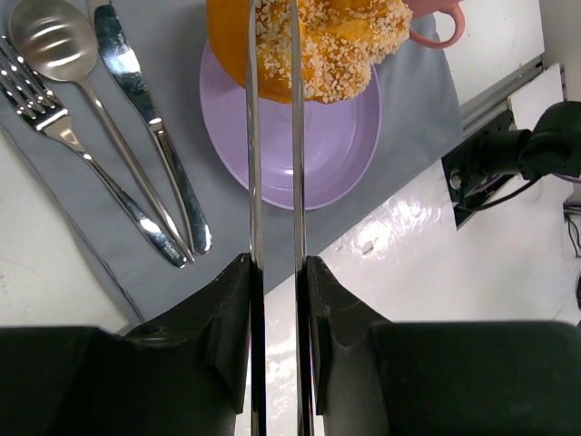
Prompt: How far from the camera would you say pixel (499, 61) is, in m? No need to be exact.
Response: 0.55 meters

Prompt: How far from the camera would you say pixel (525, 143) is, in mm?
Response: 471 millimeters

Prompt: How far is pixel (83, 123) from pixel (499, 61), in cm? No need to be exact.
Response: 59 centimeters

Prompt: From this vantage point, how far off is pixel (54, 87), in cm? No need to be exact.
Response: 24 centimeters

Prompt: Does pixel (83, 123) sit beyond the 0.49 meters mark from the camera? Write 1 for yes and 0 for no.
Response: 0

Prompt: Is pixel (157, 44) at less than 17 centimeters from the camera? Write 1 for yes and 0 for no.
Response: 0

